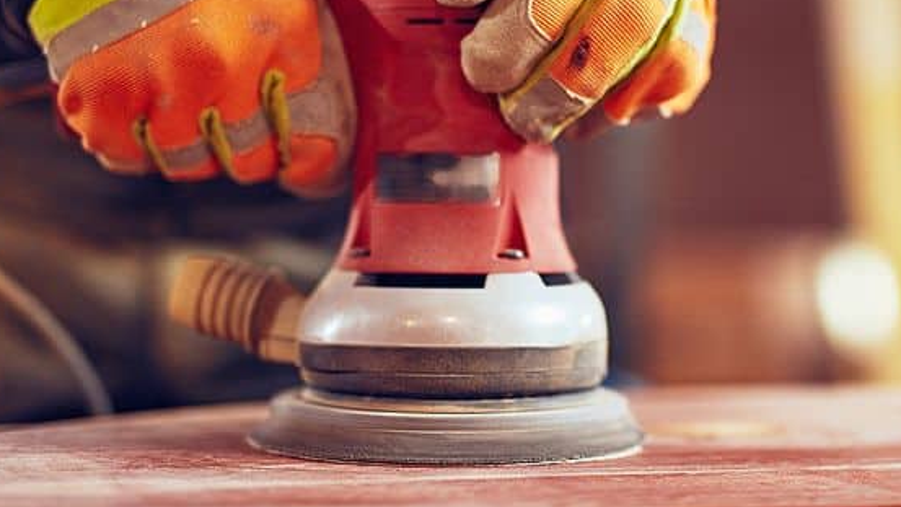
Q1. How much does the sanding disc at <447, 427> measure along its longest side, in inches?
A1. 6.0 inches.

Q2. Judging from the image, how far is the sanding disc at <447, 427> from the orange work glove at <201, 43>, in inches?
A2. 7.0 inches.

